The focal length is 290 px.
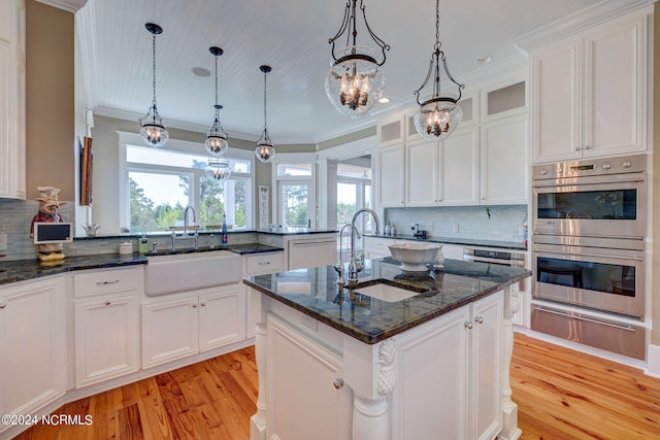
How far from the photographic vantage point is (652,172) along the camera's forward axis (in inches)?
91.1

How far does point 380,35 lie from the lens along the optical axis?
9.35 feet

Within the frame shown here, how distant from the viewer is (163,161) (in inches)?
218

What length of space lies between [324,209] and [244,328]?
12.8 feet

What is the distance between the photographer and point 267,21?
263 cm

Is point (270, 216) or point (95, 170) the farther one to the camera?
point (270, 216)

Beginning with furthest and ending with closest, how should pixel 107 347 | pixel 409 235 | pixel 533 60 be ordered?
1. pixel 409 235
2. pixel 533 60
3. pixel 107 347

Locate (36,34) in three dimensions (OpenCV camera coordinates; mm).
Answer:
(-2279, -1442, 2262)

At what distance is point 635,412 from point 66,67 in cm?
489

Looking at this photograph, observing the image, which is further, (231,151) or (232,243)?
(231,151)

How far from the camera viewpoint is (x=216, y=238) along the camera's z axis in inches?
129

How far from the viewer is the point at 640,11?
2338 mm

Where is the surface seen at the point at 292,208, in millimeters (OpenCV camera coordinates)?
(-884, -266, 6840)

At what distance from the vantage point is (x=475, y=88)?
358 centimetres

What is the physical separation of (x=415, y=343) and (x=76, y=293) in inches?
91.2

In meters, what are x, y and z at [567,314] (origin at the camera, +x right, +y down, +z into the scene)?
(2.23, 0.89, 2.73)

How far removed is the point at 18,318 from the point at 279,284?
5.33 ft

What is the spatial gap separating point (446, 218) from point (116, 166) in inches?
216

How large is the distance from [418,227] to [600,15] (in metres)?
3.01

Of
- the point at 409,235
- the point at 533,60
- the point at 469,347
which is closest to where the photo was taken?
the point at 469,347

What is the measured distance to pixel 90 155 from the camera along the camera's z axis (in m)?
2.99

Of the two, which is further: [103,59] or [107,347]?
[103,59]

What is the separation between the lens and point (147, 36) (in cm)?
288
